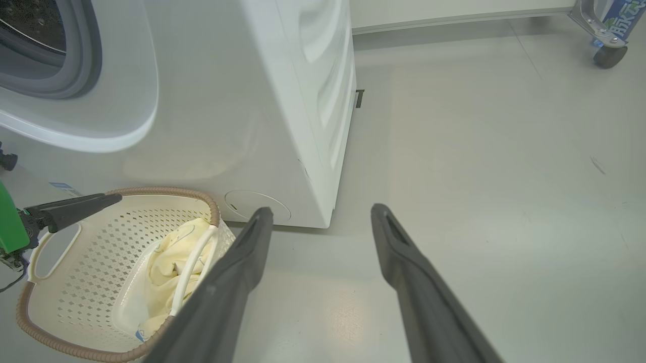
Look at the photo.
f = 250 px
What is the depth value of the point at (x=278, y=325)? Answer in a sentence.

I'd say 36 cm.

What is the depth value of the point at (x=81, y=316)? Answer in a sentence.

I'd say 38 cm.

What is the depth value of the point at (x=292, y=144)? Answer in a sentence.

I'd say 25 cm.

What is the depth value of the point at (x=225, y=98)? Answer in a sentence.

I'd say 22 cm.

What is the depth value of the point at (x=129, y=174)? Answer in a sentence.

I'd say 37 cm.

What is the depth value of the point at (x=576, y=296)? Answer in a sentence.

I'd say 30 cm.

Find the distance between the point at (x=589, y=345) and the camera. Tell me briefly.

27 cm from the camera.

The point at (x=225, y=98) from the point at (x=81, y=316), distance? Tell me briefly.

Around 46 cm, point to point.

